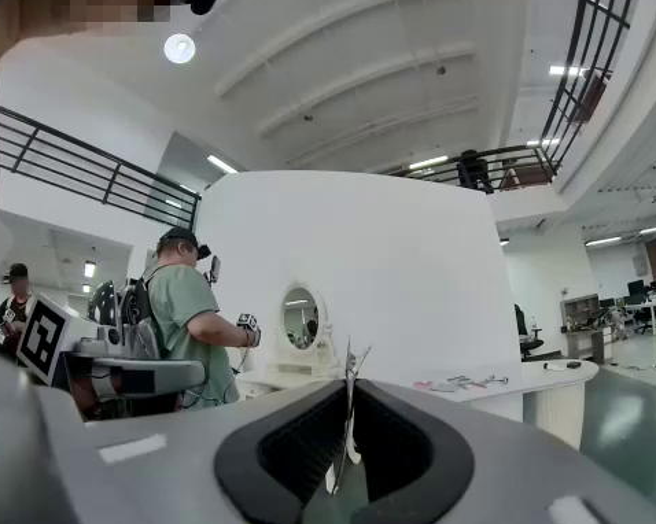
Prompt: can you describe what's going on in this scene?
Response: it's a big indoor space with a high white ceiling, black railings up above and a large white partition in the middle. a person wearing a cap and a backpack stands on the left near a white vanity with a mirror, and someone else is at the far left edge. the gripper is in front, with something thin and shiny between its dark jaws.

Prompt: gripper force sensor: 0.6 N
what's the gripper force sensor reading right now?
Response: 0.6 N

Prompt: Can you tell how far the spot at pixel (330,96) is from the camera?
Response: 4.3 meters

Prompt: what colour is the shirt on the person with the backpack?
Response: light green

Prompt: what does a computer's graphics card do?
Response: it handles the work of drawing images and video so they can be shown on the screen.

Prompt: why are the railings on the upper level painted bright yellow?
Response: they aren't yellow, the railings up there are black.

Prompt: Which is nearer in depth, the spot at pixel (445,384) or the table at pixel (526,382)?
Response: The table at pixel (526,382)

